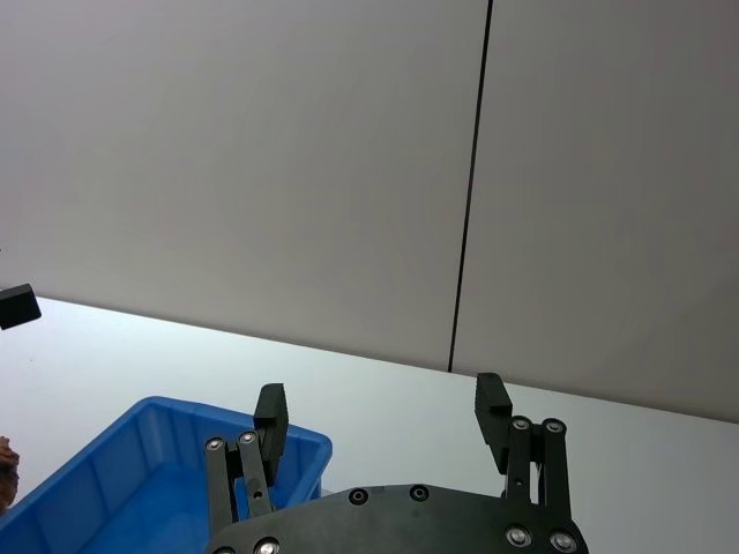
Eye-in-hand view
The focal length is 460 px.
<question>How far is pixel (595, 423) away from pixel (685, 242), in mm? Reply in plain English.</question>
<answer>A straight line from pixel (595, 423) to pixel (685, 242) would be 206mm long.</answer>
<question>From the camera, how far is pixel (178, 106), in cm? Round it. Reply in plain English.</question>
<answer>The z-distance from the camera to pixel (178, 106) is 54cm.</answer>
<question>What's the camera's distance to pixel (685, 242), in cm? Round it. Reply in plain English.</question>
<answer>From the lens, pixel (685, 242) is about 44cm away.</answer>
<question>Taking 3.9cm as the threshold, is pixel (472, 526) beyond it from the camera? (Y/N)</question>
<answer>Y</answer>
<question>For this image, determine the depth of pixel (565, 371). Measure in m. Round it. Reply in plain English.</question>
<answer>From the viewpoint of this photo, pixel (565, 371) is 0.53m away.</answer>
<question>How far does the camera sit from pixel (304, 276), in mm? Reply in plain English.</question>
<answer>The camera is separated from pixel (304, 276) by 584mm.</answer>
